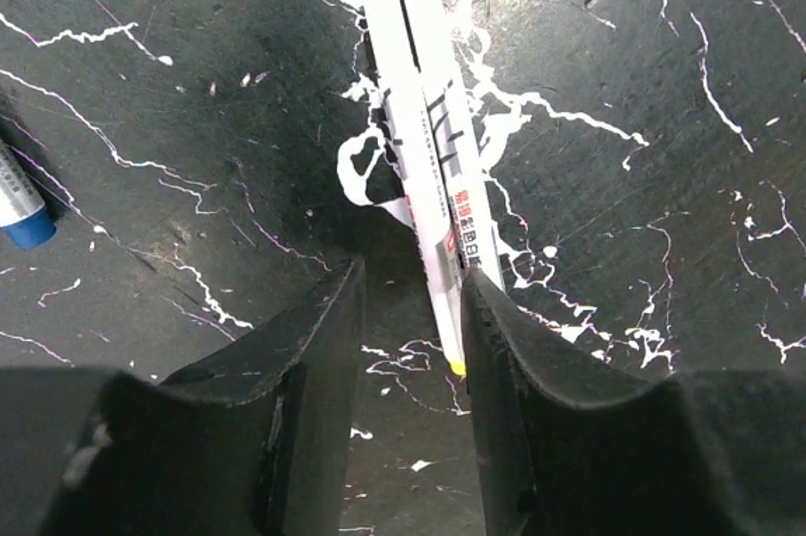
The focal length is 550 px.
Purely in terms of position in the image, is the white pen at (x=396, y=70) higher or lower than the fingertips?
higher

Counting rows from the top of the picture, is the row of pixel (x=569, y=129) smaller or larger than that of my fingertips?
smaller

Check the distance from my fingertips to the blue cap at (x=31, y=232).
~9.1 cm

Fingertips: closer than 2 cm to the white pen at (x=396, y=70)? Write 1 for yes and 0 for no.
0

